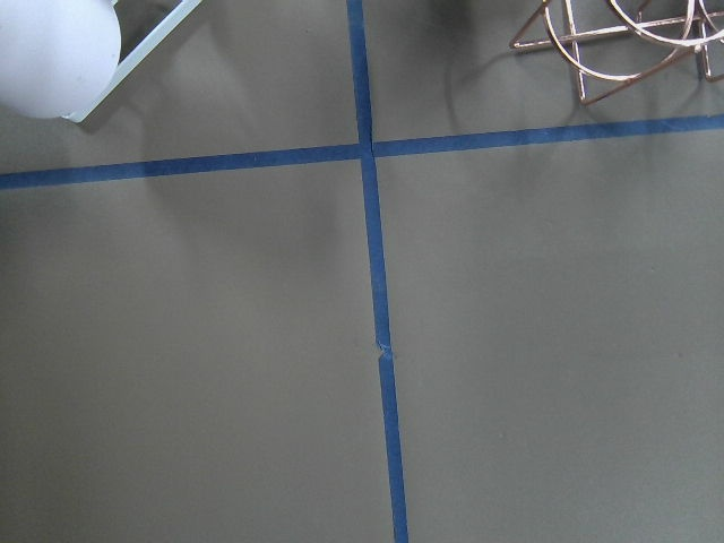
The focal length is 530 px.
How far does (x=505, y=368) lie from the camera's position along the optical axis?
0.365 m

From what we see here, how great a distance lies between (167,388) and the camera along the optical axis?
0.355m

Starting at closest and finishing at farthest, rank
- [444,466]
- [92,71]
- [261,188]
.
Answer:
[92,71], [261,188], [444,466]

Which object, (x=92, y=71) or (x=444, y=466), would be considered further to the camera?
(x=444, y=466)

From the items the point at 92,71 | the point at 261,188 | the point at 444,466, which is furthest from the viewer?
the point at 444,466

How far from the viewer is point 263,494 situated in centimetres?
36.4

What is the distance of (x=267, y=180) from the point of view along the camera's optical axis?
0.346 metres

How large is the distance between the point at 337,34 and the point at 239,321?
19.9cm

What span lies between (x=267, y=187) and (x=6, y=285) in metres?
0.183

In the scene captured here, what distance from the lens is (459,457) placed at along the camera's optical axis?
1.211ft

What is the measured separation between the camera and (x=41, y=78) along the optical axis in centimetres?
22.8

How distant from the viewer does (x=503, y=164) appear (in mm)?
353

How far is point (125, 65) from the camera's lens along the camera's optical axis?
0.329 meters

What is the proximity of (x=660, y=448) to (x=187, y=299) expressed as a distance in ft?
1.142

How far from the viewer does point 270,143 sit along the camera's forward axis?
13.56 inches

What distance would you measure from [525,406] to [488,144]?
0.600 feet

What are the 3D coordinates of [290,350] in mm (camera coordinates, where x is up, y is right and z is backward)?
(-51, -49, -357)

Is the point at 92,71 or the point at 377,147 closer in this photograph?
the point at 92,71

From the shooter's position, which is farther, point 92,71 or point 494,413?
point 494,413

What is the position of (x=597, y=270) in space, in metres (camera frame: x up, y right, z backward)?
(0.003, 0.162, -0.363)

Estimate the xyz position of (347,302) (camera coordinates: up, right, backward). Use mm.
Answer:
(-19, -10, -356)

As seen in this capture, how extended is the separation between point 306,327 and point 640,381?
0.783ft

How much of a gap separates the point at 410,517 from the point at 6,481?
277 mm
